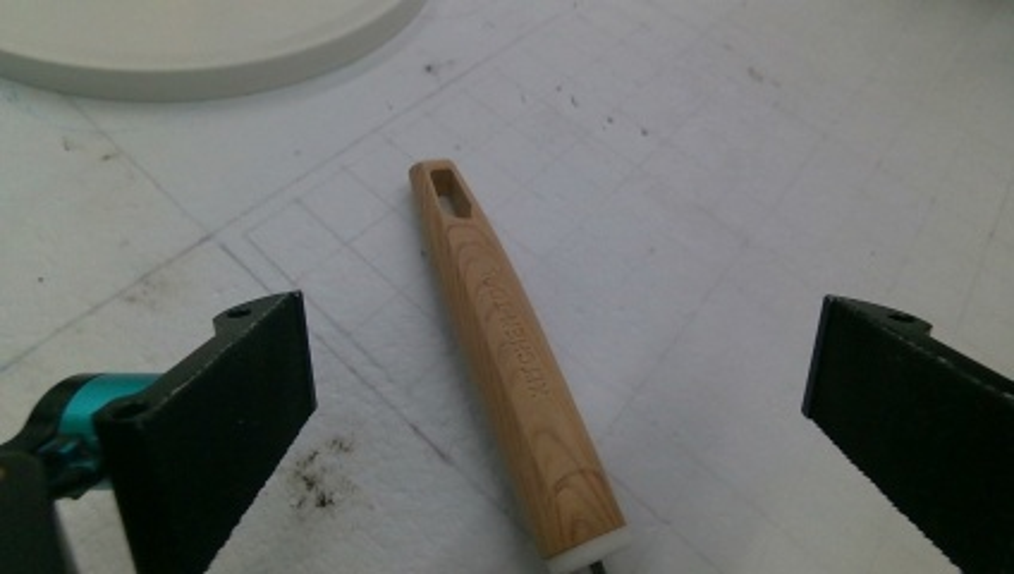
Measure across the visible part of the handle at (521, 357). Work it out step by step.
Physical size ≈ 2.2 cm
Edges: (473, 378), (549, 345)
Size in pixels = sqrt((549 - 473)^2 + (378 - 345)^2) = 83 px
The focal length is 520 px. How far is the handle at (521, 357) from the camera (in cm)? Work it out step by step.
Distance = focal length * physical size / size in pixels = 520 * 2.2 / 83 = 13.8 cm
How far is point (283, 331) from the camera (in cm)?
8.5
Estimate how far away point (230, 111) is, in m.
0.181
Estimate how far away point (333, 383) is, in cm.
13.8
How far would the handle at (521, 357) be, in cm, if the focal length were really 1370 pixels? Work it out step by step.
Distance = focal length * physical size / size in pixels = 1370 * 2.2 / 83 = 36.3 cm
